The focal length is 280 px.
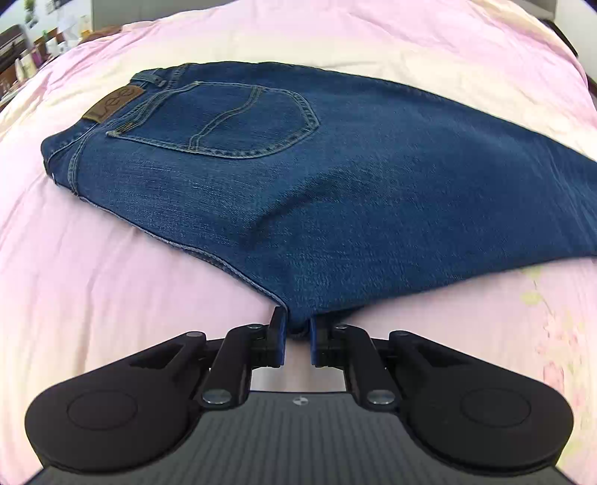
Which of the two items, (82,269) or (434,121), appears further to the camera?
(434,121)

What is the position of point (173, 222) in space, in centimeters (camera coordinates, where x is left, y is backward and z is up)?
(8.3, -17.0, 1.7)

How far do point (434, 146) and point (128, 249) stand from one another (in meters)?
0.250

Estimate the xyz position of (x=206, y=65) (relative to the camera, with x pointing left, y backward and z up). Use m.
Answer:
(0.107, -0.256, 0.212)

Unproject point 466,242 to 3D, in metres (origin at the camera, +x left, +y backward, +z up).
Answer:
(-0.114, -0.164, 0.004)

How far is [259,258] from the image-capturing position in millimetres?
160

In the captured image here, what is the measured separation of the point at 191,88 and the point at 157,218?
0.525 feet

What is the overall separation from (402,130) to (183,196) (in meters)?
0.180

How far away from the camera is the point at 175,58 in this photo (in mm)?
290

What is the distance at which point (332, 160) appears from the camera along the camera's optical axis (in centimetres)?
18.4

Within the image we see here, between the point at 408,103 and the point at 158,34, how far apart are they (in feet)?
1.632

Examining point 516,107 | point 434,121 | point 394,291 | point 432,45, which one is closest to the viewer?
point 394,291

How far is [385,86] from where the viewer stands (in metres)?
0.234

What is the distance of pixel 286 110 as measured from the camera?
220 millimetres

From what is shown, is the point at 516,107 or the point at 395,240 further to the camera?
the point at 516,107

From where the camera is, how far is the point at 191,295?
0.159 metres

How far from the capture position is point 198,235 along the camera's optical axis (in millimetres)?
167

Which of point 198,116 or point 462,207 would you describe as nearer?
point 462,207

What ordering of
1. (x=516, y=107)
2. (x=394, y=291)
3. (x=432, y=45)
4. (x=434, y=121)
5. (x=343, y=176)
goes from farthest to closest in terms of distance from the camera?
(x=432, y=45) > (x=516, y=107) > (x=434, y=121) > (x=343, y=176) > (x=394, y=291)

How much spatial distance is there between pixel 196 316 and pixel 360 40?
1.316 feet

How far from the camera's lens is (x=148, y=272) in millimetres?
165

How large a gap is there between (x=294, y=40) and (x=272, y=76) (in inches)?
4.73

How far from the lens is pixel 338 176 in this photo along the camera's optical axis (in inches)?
6.94
